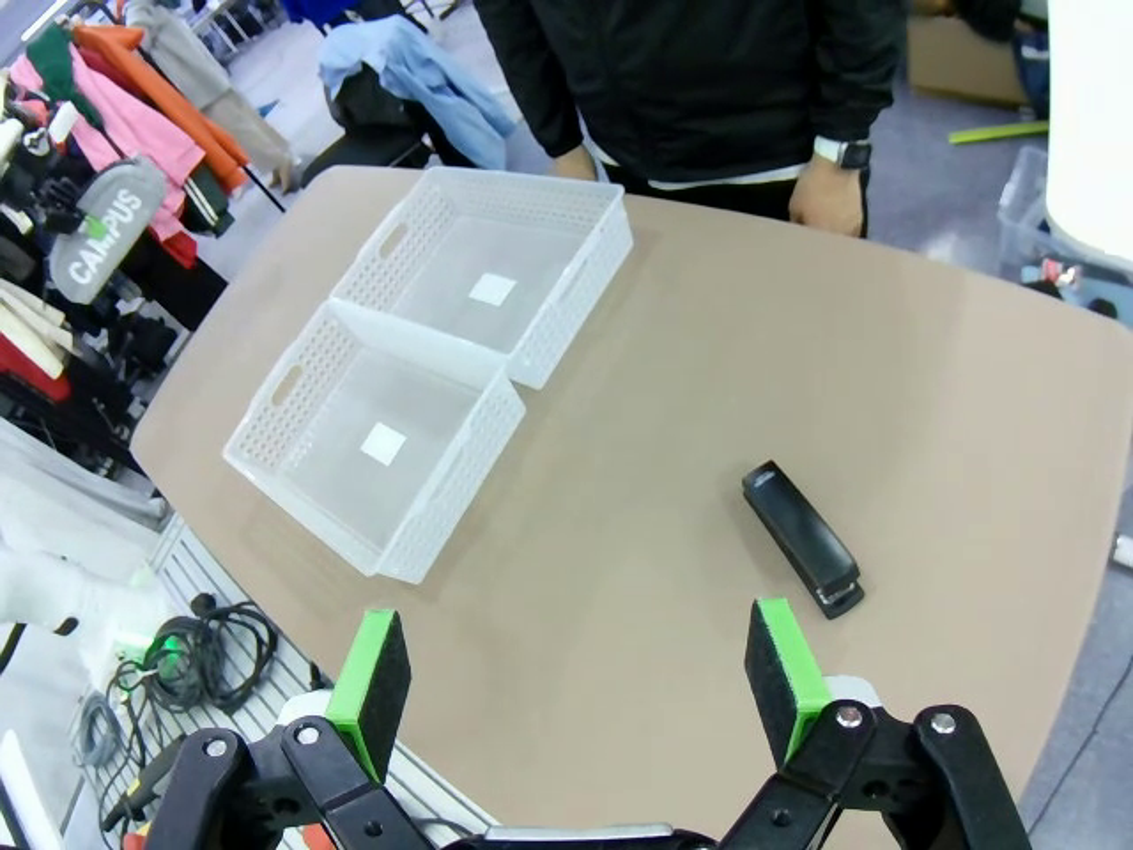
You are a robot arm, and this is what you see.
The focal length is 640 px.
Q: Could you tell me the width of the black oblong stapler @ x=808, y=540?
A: Something like 1.4 inches.
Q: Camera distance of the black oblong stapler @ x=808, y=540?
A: Maybe 15.8 inches.
